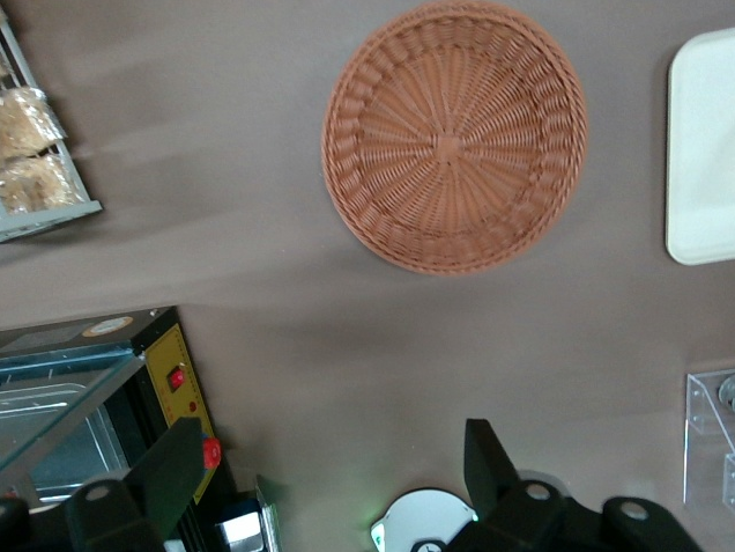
What's the distance from my viewpoint to the point at (x=302, y=333), in cm? Answer in a sentence. Answer: The camera sees the point at (x=302, y=333) at a depth of 63.6 cm.
Estimate the distance from the camera to the point at (x=663, y=449). Measure in cm. Tell me briefly. Answer: The depth of the point at (x=663, y=449) is 66.0 cm.
What's the distance from my viewpoint to the point at (x=499, y=478), in cm? Answer in a sentence. Answer: The camera sees the point at (x=499, y=478) at a depth of 11.3 cm.
Which is nearest the camera out of the point at (x=355, y=362) and the point at (x=624, y=134)? Answer in a sentence. Answer: Of the point at (x=355, y=362) and the point at (x=624, y=134), the camera is closer to the point at (x=624, y=134).
What's the depth to the point at (x=652, y=433), in cm? Answer in a sentence. Answer: From where the picture was taken, the point at (x=652, y=433) is about 65.3 cm away.
the depth at the point at (x=429, y=530), in cm? Tell me briefly. Answer: The camera depth at the point at (x=429, y=530) is 62.6 cm.
